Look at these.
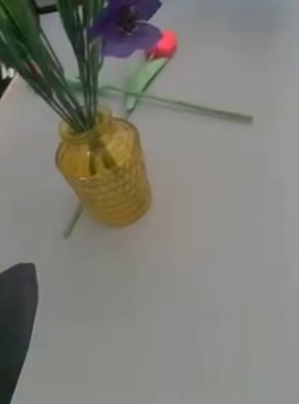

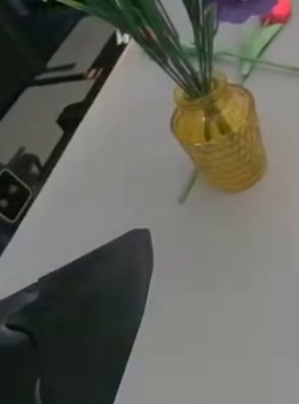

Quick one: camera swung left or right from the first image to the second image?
left

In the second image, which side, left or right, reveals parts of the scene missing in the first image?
left

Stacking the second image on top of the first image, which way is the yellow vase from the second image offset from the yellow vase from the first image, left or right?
right

